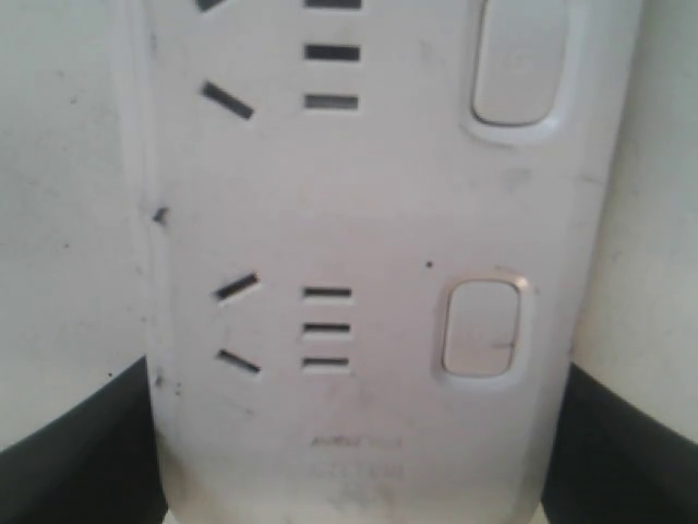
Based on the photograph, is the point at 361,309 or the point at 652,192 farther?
the point at 652,192

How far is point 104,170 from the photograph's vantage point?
0.340ft

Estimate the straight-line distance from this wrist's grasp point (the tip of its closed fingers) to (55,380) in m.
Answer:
0.07

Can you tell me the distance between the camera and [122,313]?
115mm

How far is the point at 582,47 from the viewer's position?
6.4cm

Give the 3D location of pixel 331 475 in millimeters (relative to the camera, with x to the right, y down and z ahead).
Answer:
(-2, 30, 69)

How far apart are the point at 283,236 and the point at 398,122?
0.02 meters

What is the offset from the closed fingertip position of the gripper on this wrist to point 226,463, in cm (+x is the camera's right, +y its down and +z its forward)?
(-2.1, 0.3, -3.5)

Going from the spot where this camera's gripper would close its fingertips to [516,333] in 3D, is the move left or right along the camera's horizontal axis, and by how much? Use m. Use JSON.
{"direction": "right", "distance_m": 0.023}

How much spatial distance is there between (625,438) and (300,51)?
0.07 meters

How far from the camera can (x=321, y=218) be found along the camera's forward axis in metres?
0.07

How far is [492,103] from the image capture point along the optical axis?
67mm

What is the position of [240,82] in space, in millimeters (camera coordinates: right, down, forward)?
(-13, -19, 67)

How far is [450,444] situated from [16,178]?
0.09 meters

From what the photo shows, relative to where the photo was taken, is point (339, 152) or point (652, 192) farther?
point (652, 192)

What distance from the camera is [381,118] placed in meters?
0.07

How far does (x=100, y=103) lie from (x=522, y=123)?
0.07 metres

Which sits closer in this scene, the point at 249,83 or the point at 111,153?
the point at 249,83

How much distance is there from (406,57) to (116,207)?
6.9cm

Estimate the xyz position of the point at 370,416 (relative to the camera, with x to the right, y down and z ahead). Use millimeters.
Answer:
(4, 27, 83)

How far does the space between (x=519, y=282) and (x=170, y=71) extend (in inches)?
2.09

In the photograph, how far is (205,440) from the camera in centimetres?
8.4

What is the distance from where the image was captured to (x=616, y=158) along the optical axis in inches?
4.01

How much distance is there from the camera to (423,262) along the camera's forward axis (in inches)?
2.90
